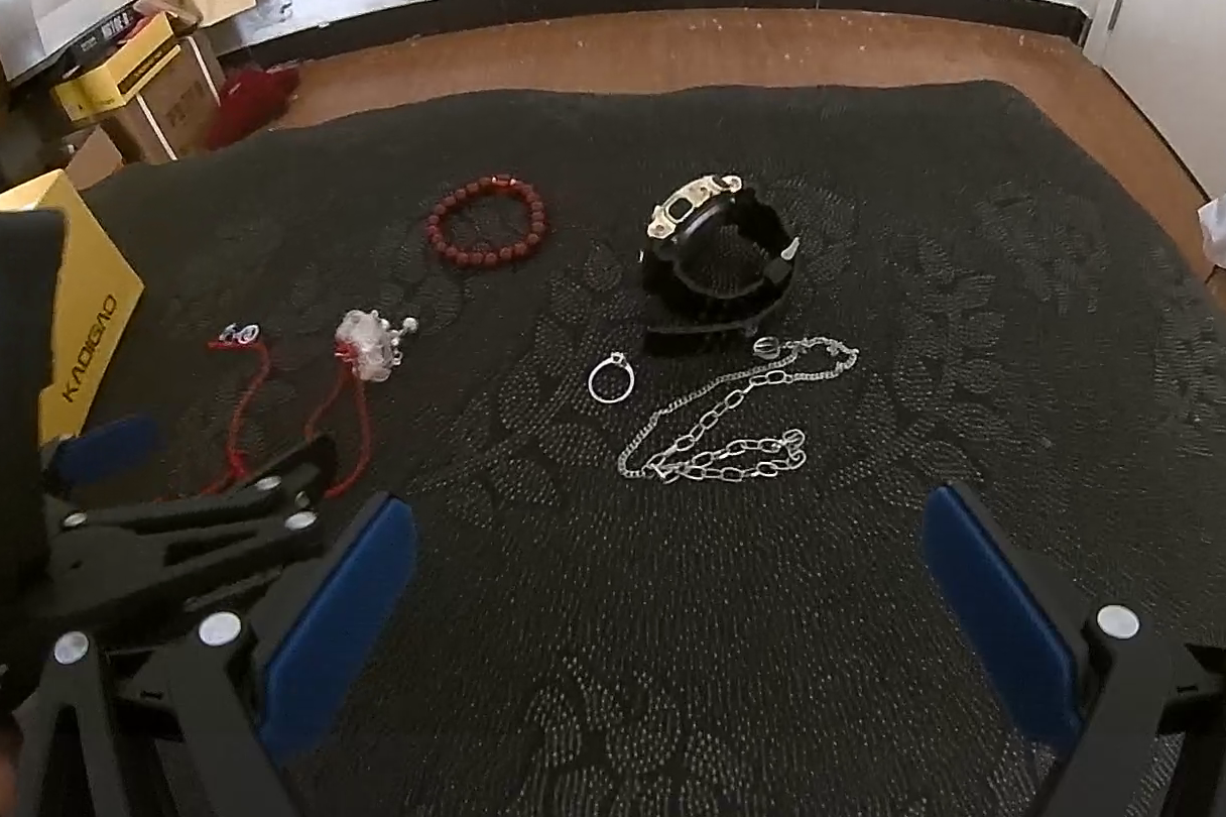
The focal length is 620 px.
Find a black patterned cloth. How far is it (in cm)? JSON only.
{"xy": [643, 723], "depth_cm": 17.2}
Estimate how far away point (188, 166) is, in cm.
38.5
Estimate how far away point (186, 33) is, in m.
1.021
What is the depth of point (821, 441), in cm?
23.3
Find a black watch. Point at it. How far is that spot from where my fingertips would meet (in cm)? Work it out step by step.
Where the fingertips would meet: pixel (676, 493), depth ≈ 12.9 cm
Black watch: pixel (682, 223), depth ≈ 25.0 cm
Ahead = object depth − fingertip depth = 25.0 − 12.9 = 12.1 cm
Right of the fingertips ≈ 0.3 cm
Down from the fingertips ≈ -7.7 cm
Total distance = √(ahead² + right² + down²) = √(12.1² + 0.3² + (-7.7)²) = 14.3 cm
